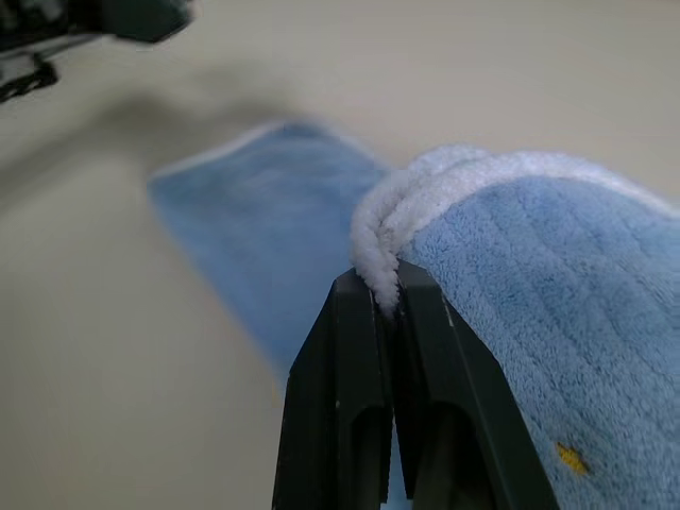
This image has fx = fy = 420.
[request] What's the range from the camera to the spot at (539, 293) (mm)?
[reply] 100
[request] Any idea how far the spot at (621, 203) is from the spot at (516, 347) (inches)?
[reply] 2.3
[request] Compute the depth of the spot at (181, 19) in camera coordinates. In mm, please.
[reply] 162
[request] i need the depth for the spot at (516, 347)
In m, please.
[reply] 0.092
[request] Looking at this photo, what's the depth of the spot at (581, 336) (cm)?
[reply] 9.3
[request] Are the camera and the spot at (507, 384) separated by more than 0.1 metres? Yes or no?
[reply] no
